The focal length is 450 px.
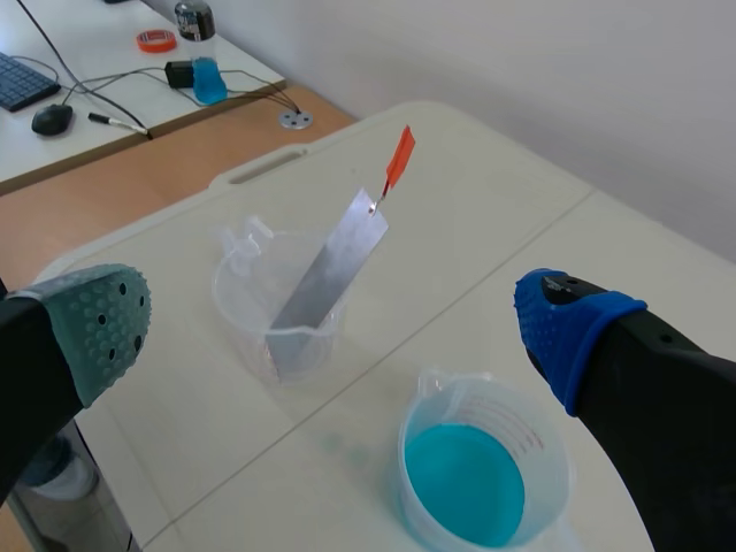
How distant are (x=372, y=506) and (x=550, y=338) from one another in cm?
24.1

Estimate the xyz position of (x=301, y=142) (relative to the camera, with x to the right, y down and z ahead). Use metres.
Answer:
(-0.149, -0.267, 0.913)

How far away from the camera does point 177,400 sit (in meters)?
0.332

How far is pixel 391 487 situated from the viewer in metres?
0.301

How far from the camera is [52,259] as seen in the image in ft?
2.261

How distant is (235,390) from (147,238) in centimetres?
18.5

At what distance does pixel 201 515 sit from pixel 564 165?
65.0 centimetres

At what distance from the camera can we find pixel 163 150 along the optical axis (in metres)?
0.873

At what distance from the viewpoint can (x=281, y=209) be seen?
1.523 ft

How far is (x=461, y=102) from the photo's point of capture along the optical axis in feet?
2.507

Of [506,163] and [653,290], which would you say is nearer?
[653,290]

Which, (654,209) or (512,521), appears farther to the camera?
(654,209)

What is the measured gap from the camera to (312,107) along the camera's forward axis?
3.271 ft

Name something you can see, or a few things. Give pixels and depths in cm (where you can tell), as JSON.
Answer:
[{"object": "clear graduated beaker", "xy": [247, 286]}, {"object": "white desk", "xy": [104, 45], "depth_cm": 110.7}]

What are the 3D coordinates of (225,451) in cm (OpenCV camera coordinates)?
(-10.3, 12.3, 31.0)

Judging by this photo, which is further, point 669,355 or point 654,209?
point 654,209

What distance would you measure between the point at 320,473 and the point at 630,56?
0.584 meters

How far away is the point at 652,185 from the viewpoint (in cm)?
60.3
